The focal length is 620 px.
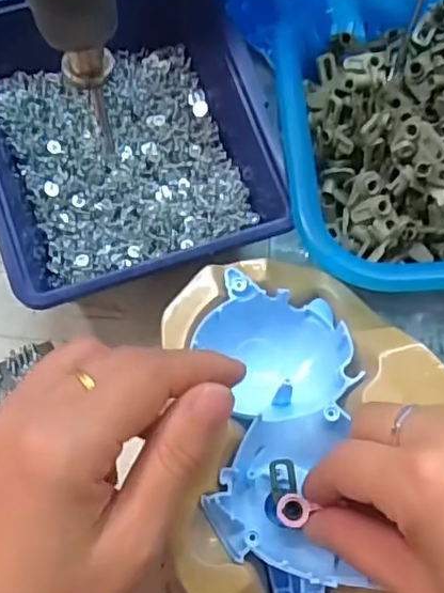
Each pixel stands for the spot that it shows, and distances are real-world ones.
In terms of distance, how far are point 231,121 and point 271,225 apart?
3.51 inches

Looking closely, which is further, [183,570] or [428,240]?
[428,240]

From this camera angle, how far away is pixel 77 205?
0.342 m

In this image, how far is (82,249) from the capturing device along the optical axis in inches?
13.06

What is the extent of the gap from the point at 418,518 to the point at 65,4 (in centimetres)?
17.7

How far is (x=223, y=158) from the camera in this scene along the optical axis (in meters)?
0.350

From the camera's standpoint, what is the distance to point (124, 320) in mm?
337

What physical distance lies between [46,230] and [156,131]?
0.084m

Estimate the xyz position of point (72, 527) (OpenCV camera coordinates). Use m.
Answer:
(-0.045, 0.069, 0.181)

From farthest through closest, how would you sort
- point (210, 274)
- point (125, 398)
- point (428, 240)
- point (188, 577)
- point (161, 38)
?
point (161, 38)
point (428, 240)
point (210, 274)
point (188, 577)
point (125, 398)

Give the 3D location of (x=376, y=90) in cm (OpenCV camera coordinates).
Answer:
(8.3, -11.1, 34.1)

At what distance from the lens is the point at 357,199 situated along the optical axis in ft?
1.085

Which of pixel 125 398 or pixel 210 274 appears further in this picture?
pixel 210 274

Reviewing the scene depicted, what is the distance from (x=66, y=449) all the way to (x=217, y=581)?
3.86 inches

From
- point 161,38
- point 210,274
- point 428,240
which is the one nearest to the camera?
point 210,274

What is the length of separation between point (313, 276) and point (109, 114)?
148 millimetres

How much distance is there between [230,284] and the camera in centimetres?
29.2

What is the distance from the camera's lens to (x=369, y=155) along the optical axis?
336mm

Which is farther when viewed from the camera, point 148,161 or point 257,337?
point 148,161

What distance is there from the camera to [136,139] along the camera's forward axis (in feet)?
1.155

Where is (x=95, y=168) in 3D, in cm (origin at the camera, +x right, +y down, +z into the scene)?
(-7.0, -7.1, 34.7)

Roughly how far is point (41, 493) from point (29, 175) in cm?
20.7

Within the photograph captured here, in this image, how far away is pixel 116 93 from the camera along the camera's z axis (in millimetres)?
355
